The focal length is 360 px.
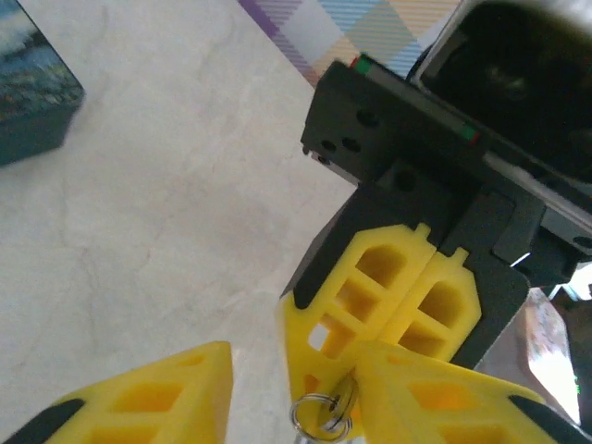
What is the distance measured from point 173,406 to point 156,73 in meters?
0.45

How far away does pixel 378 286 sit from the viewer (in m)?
0.09

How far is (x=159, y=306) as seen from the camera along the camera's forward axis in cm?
33.8

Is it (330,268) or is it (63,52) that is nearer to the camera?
(330,268)

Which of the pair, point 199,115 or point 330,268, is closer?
point 330,268

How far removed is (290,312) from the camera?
0.312 ft

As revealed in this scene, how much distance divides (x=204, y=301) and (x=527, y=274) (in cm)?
30.4

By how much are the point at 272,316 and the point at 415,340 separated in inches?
12.92

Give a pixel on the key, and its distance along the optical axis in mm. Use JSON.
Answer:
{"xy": [344, 389], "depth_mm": 95}

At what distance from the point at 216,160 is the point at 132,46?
0.17 m

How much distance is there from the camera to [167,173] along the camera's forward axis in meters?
0.39

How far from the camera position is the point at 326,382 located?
9.5 centimetres

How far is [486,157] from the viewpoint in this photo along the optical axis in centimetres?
10.0

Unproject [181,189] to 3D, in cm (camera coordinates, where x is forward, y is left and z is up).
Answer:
(39.9, 12.0, 3.7)

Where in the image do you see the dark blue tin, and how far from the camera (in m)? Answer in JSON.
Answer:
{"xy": [32, 88], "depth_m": 0.260}

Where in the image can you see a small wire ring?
(319, 421)

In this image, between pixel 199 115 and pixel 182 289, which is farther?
pixel 199 115

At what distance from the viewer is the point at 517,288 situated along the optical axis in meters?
0.09

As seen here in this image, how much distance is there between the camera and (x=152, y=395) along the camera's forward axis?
2.80 inches

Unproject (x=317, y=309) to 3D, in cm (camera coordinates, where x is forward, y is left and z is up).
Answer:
(9.5, -0.7, -2.2)
